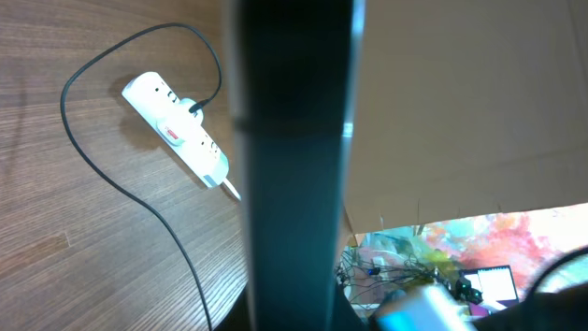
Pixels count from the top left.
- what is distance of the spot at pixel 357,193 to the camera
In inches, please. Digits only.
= 39
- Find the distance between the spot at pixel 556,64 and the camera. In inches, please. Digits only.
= 27
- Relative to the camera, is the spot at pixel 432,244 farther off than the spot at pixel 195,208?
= yes
